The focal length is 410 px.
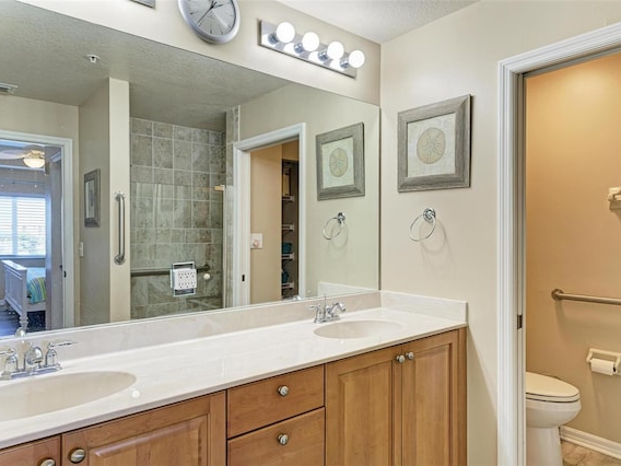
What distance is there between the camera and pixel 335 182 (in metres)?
2.28

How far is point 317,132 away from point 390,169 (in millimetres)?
462

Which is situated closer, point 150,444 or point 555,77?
point 150,444

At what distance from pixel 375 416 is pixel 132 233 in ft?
3.87

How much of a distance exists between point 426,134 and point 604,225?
1.27 m

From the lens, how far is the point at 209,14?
1.67 meters

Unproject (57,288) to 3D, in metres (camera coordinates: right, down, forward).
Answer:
(-0.89, 0.19, 1.45)

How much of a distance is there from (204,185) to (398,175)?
1.05 metres

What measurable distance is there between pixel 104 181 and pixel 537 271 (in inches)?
102

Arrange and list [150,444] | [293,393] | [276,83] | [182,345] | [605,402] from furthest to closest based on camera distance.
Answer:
[605,402] > [276,83] > [182,345] > [293,393] > [150,444]

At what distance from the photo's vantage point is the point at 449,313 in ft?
6.49

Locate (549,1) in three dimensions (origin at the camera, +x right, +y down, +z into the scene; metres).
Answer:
(0.97, -0.94, 1.63)

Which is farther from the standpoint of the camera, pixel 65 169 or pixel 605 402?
pixel 605 402

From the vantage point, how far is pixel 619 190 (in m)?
2.32

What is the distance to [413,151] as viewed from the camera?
2157mm

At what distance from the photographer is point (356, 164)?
233 centimetres

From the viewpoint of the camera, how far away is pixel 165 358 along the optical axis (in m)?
1.44

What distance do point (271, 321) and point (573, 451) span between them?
2030mm

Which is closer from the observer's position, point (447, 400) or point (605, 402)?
point (447, 400)

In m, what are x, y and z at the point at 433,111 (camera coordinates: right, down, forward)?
(0.63, -0.62, 2.06)

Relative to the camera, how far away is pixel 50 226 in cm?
143

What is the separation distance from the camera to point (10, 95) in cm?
135

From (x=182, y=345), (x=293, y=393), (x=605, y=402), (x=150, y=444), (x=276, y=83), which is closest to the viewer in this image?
(x=150, y=444)
